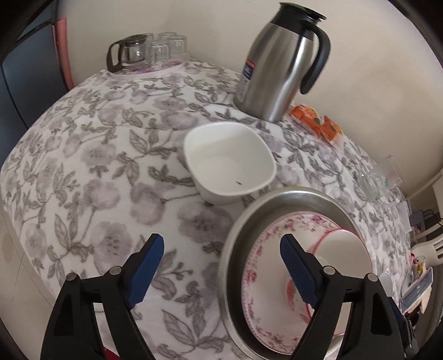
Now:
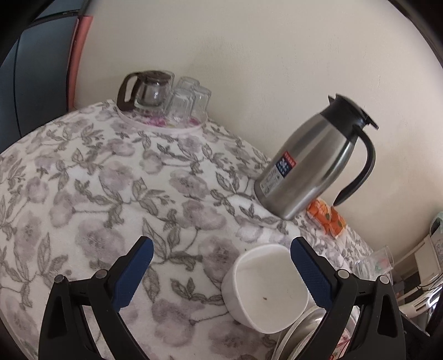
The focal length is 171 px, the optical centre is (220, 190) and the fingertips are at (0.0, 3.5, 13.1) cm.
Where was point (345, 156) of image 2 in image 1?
[304, 50]
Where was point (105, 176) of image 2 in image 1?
[102, 113]
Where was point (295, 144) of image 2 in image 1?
[254, 52]
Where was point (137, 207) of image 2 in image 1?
[127, 125]
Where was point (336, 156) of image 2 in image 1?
[294, 52]
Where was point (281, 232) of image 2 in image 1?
[259, 129]
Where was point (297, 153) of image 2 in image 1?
[258, 59]
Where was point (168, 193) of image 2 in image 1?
[150, 111]
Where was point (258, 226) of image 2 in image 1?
[231, 122]
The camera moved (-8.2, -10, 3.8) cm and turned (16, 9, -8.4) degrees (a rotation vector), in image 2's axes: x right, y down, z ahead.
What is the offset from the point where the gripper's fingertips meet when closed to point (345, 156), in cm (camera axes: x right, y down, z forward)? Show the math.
In image 1: (304, 50)
Lens distortion: noticeable, but triangulation still works here
With the camera's turn undone = (304, 50) rotated by (-16, -9, 8.4) degrees = (276, 130)
Disparity in x = 276 - 345 = -69 px
Pixels from centre = 276 - 220 = 56 px
Depth = (focal length * move right - pixels from centre * move ahead) / disparity = (171 * (-8.2) - 56 * 3.8) / (-69) = (-1402.2 - 212.8) / (-69) = -1615 / (-69) = 23.4 cm
Right of the camera ~ 21.8 cm
Down from the camera ~ -5.9 cm
Offset = (right, down, depth) - fingertips = (21.8, -5.9, 23.4) - (0.0, 3.5, 13.1) = (21.8, -9.4, 10.3) cm
If I closed now, would that point be between the fingertips? no
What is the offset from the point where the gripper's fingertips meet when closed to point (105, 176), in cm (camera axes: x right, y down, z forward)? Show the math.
In image 1: (102, 113)
Lens distortion: too large to triangulate
Estimated depth ~ 22.7 cm
Right of the camera ~ -18.5 cm
Down from the camera ~ -2.3 cm
Offset = (right, down, depth) - fingertips = (-18.5, -2.3, 22.7) - (0.0, 3.5, 13.1) = (-18.5, -5.8, 9.6) cm
If I closed now, would that point be between the fingertips? no
